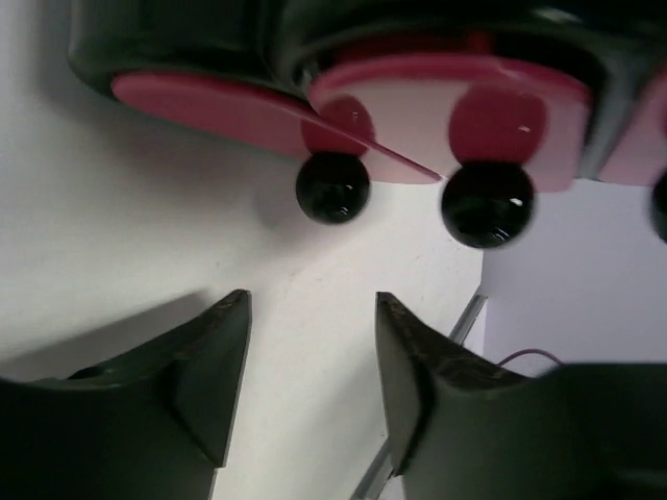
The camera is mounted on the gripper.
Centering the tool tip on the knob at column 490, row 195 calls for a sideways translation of 6 cm right.
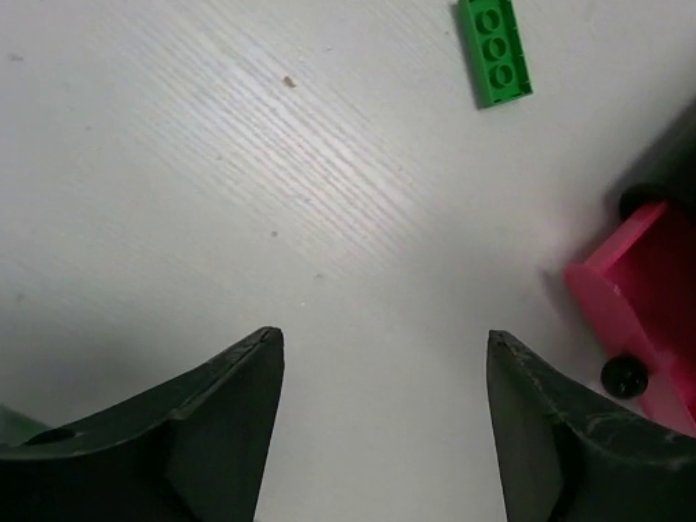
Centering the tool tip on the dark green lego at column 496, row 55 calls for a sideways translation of 6 cm right.
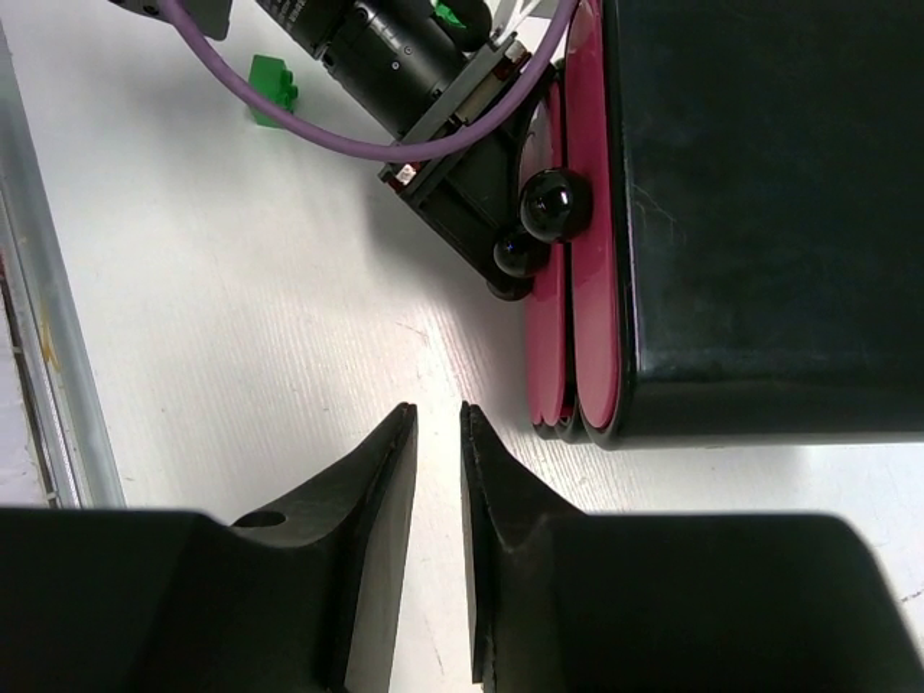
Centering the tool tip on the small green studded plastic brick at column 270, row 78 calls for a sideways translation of 12 cm left.
